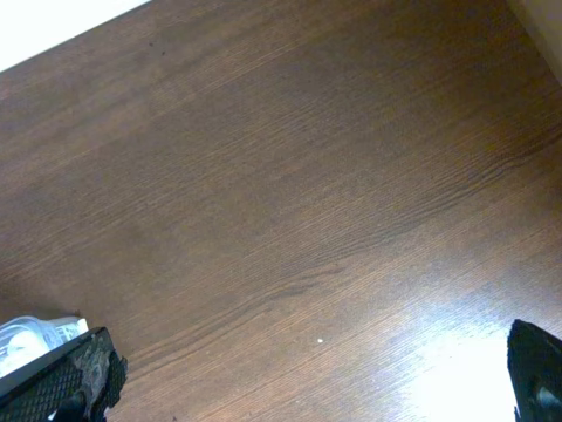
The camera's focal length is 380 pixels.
Query: Say the depth of point (103,295). I need it in cm.
Result: 45.3 centimeters
Query: Range to point (252,222)? I need it in cm.
Result: 46.3 centimeters
Query: For this image, determine the depth of point (239,273). I need it in cm.
Result: 45.5 centimeters
